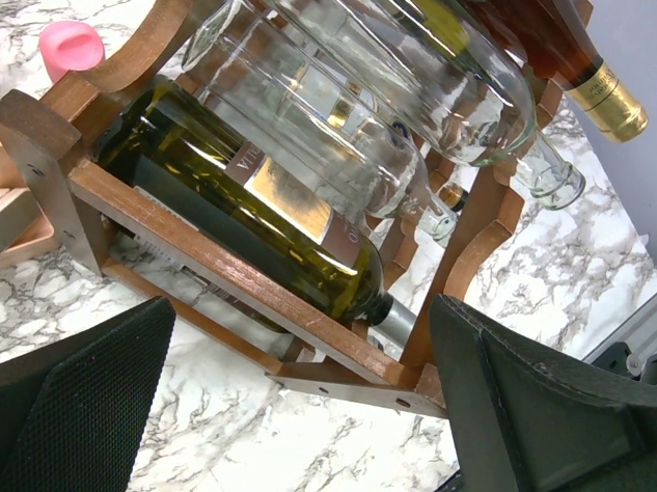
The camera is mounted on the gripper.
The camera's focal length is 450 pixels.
The label at (x=254, y=170), length end to end?
[A] 21.4 centimetres
[B] 10.0 centimetres
Answer:
B
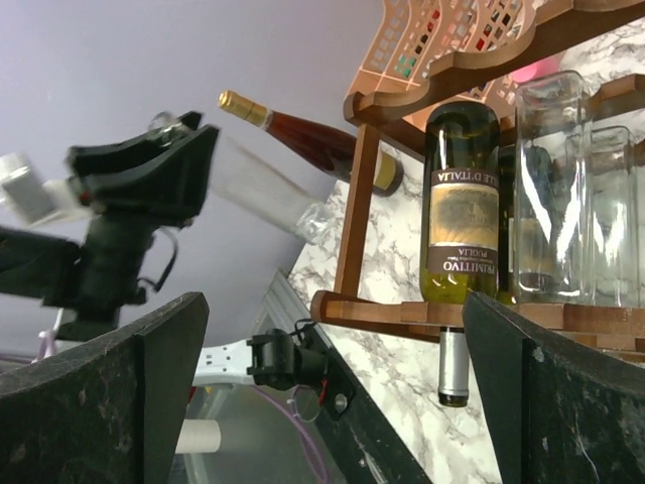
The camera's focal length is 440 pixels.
The tan label at (x=464, y=187), length end to end?
[A] 9.8 centimetres
[B] 6.5 centimetres
Answer:
A
